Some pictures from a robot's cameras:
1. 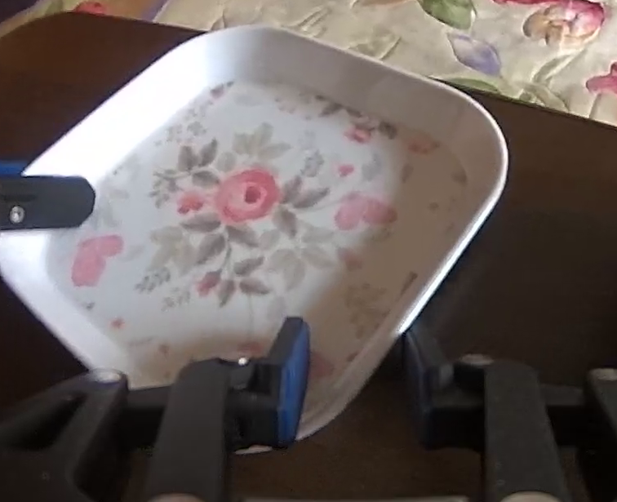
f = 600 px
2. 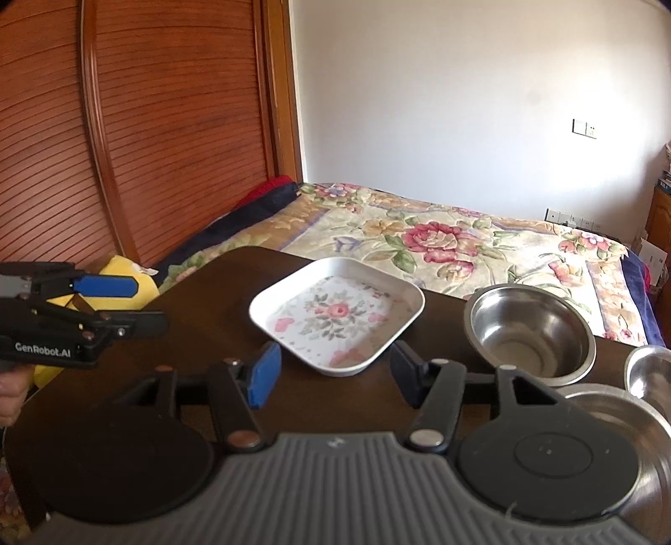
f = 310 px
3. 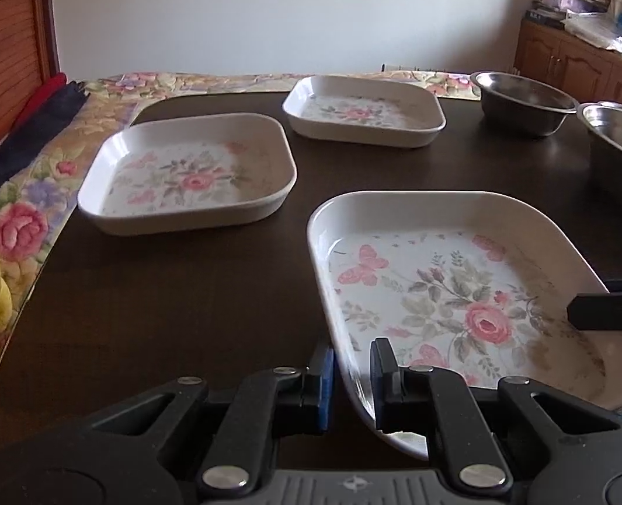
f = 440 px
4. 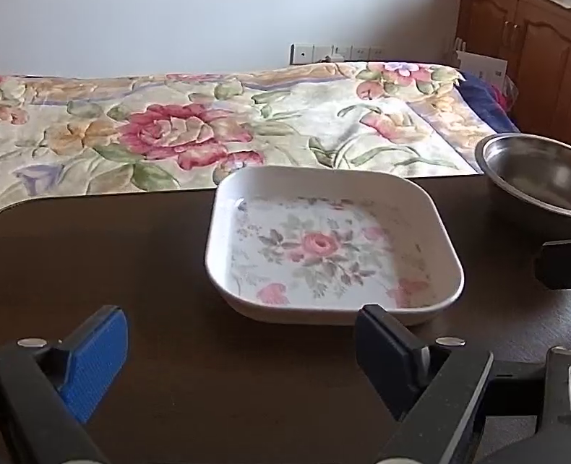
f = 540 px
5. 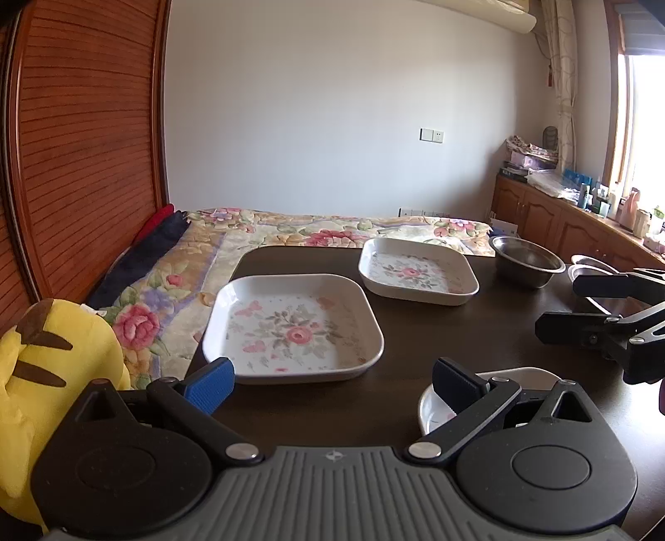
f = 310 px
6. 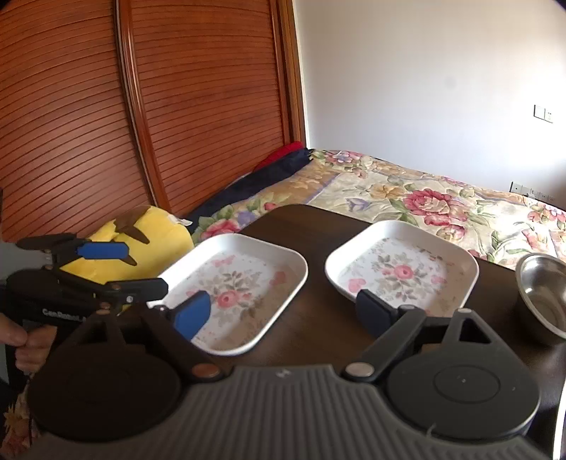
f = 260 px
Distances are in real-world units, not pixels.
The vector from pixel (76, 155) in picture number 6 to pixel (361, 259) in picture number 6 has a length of 73.0 centimeters.
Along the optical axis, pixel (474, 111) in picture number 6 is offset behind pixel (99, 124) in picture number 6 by 73.1 centimeters.
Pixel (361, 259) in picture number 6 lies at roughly 29.1 centimeters from the camera.
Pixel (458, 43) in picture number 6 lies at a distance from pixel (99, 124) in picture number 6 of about 195.7 centimeters.
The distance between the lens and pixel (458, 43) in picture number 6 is 107.5 centimeters.
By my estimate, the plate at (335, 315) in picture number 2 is 31.5 centimeters from the camera.
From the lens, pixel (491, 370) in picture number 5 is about 25.2 centimeters away.
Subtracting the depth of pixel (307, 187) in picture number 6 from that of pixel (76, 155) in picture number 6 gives -45.3 centimeters.
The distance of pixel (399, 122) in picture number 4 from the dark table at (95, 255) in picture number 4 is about 96.2 centimeters.
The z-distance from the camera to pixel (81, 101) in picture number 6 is 46.8 centimeters.
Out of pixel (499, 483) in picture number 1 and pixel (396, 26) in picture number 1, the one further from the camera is pixel (396, 26) in picture number 1.
